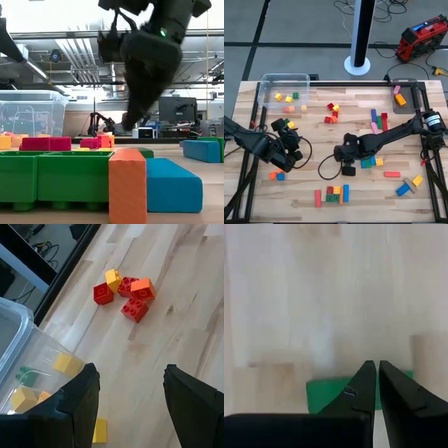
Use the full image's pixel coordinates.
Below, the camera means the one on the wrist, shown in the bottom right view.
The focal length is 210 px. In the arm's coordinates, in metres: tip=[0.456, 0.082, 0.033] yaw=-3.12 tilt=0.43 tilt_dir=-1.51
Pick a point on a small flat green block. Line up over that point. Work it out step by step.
Small flat green block: at (326, 394)
Going straight down, the gripper lands at: (376, 365)
Gap right in the picture ≈ -0.035 m
Gap up in the picture ≈ -0.019 m
Picture right, in the arm's axes = (cos(yaw), sin(yaw)) = (cos(-3.12), sin(-3.12)) = (-1.000, -0.022)
Picture up, in the arm's axes = (-sin(yaw), cos(yaw)) = (0.022, -1.000)
Move = gap right · picture right + gap up · picture up = -0.035 · (-1.000, -0.022) + (-0.019) · (0.022, -1.000) = (0.035, 0.020) m
Target = tip + move = (0.456, 0.082) + (0.035, 0.020) = (0.491, 0.102) m
Length of the move = √(0.035² + 0.020²) = 0.040 m
Lined up before the move (within 0.02 m)? 0.040 ≥ 0.02, so no
